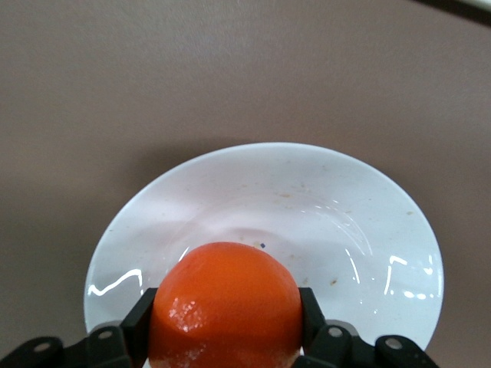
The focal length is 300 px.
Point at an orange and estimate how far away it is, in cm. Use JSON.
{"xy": [227, 310], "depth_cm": 10.8}
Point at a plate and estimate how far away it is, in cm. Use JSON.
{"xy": [354, 239], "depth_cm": 19.9}
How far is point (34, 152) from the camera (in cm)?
18.0
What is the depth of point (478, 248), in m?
0.224
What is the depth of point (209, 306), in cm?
10.8
